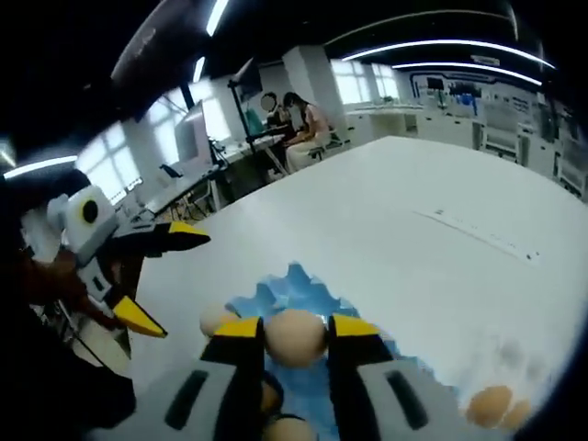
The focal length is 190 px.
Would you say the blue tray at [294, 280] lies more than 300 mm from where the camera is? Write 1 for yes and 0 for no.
0
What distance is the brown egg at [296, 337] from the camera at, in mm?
about 92 mm
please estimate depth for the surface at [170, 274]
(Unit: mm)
about 343 mm
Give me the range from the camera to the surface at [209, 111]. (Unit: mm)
about 3239 mm
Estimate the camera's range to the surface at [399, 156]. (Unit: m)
about 0.561 m
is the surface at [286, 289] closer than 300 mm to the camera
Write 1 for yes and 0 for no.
1
